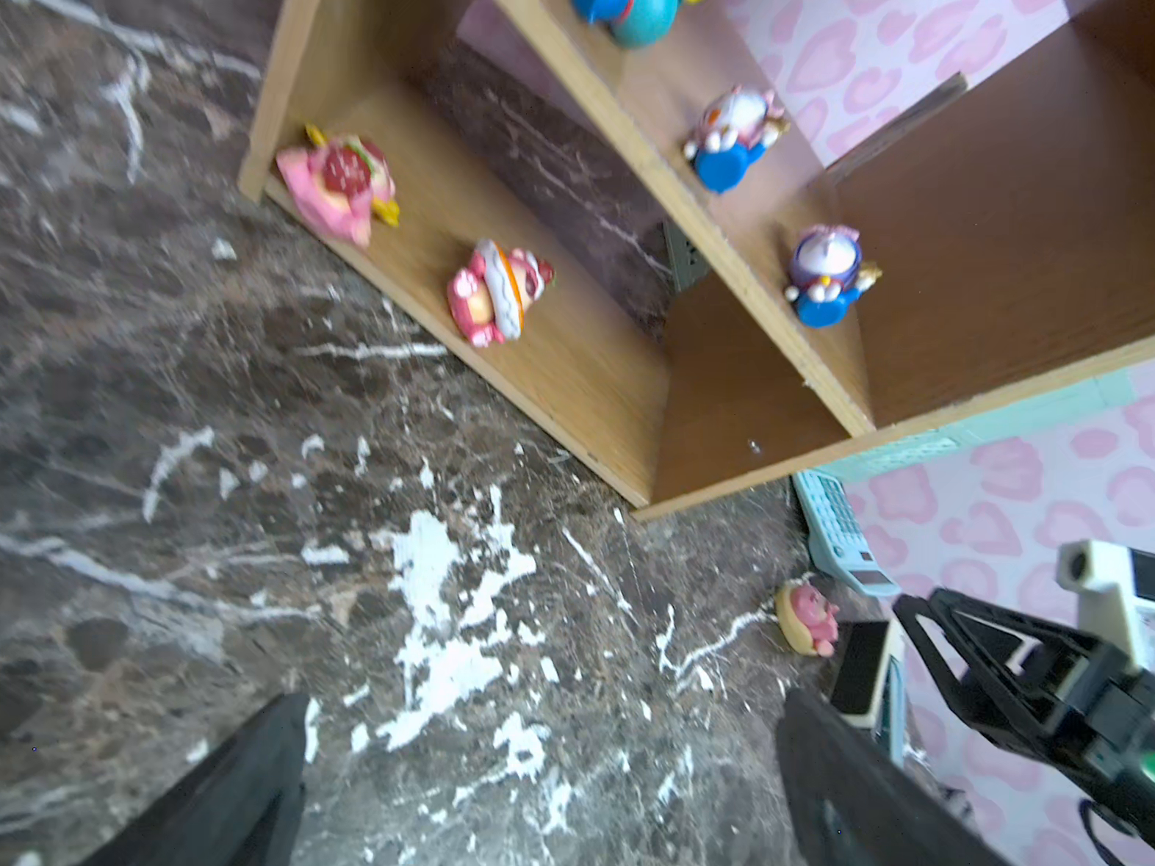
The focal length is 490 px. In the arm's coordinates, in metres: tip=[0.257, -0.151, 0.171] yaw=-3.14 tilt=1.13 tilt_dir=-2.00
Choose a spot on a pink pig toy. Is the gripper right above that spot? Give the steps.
Pink pig toy: pixel (804, 610)
Where the gripper would land: (285, 720)
Offset right in the picture: about 0.414 m
Offset up in the picture: about 0.081 m
Picture right, in the arm's axes = (cos(yaw), sin(yaw)) = (cos(-3.14), sin(-3.14)) = (-1.000, -0.002)
Picture up, in the arm's axes = (-sin(yaw), cos(yaw)) = (0.002, -1.000)
Move = offset right * picture right + offset up * picture up = 0.414 * (-1.000, -0.002) + 0.081 * (0.002, -1.000) = (-0.414, -0.082) m
New position = tip + move = (0.257, -0.151) + (-0.414, -0.082) = (-0.157, -0.233) m
Distance to move = sqrt((-0.414)^2 + (-0.082)^2) = 0.422 m
Lined up (within 0.02 m)? 0.422 >= 0.02, so no
